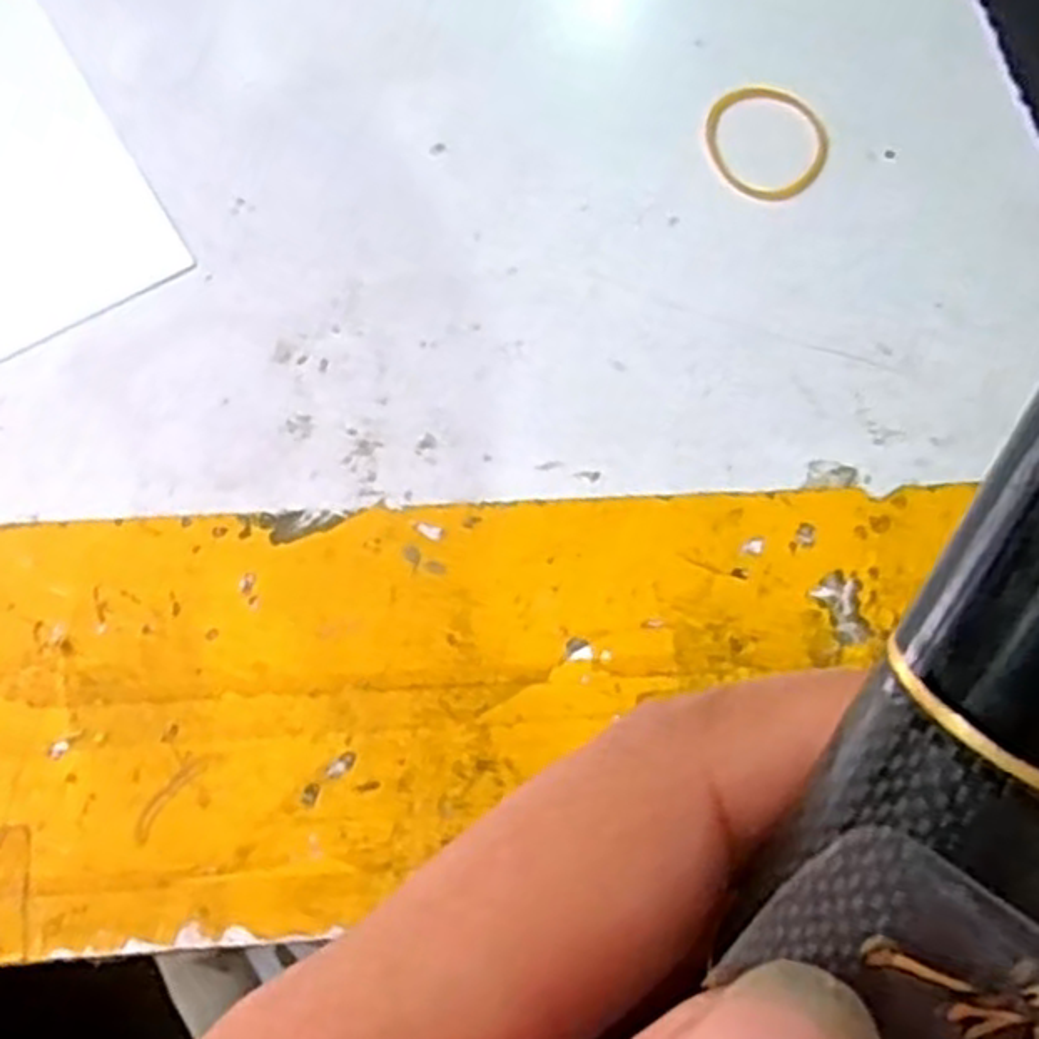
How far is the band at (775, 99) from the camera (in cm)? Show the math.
Edges: (703, 144), (829, 144)
Real size ≈ 4.0 cm
Size in pixels = 829 - 703 = 126 px
Focal length ≈ 1100 px
Distance = focal length * real size / size in pixels = 1100 * 4.0 / 126 = 34.9 cm
